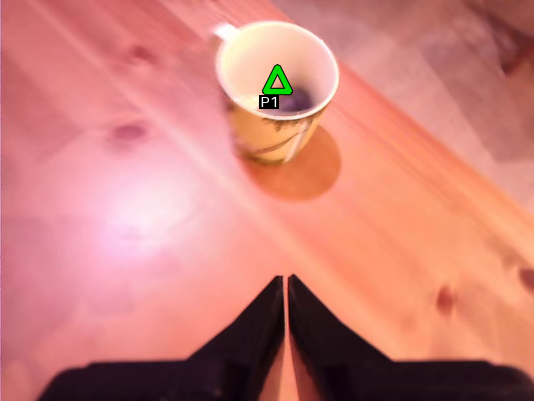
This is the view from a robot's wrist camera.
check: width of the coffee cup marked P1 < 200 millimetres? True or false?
True
